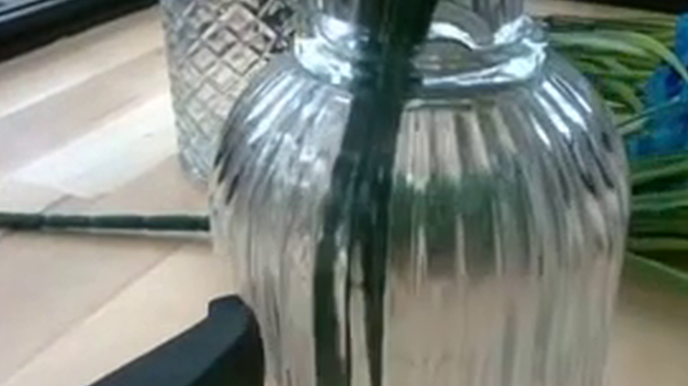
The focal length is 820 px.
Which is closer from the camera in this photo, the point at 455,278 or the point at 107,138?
the point at 455,278

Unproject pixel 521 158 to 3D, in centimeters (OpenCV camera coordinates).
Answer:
(1.8, -0.4, 8.3)

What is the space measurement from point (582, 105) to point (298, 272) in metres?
0.036

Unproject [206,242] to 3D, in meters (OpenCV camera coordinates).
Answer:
(-0.043, 0.016, 0.267)

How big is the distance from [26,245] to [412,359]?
8.22 inches

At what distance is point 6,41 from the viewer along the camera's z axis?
417 millimetres

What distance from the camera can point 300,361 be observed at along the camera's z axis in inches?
3.69

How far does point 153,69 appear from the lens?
15.82 inches

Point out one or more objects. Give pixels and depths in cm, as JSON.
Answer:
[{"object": "ribbed vase", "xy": [412, 237], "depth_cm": 8.5}]

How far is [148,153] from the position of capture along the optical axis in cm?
32.4

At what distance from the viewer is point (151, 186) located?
0.301 meters

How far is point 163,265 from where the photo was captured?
25.5 centimetres

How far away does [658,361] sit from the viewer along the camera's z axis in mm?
207

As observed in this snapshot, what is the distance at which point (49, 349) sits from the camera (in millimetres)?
221

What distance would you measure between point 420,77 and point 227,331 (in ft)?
0.122

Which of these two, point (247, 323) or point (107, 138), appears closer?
point (247, 323)

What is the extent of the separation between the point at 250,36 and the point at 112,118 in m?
0.103
